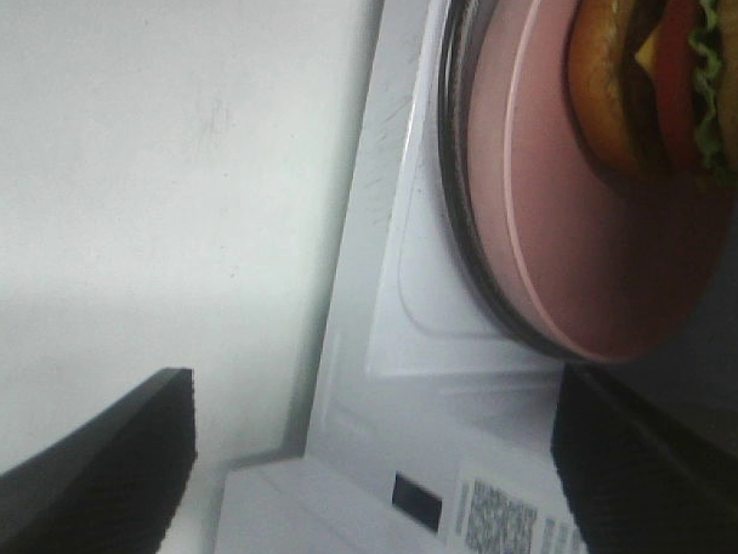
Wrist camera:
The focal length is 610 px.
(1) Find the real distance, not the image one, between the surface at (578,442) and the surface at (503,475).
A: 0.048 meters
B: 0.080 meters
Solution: A: 0.048 meters
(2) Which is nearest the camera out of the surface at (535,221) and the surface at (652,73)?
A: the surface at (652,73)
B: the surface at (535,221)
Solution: A: the surface at (652,73)
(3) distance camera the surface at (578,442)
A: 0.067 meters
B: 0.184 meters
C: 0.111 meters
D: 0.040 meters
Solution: C: 0.111 meters
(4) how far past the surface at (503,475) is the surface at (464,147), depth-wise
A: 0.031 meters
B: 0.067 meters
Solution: B: 0.067 meters
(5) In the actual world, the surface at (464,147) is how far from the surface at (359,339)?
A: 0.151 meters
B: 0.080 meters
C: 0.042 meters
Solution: B: 0.080 meters
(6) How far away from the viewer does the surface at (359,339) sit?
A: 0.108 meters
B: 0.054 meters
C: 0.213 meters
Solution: C: 0.213 meters
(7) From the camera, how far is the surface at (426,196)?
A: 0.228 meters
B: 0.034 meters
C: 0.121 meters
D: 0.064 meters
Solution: A: 0.228 meters
